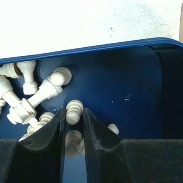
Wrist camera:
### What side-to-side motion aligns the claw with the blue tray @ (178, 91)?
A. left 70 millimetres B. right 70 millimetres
B

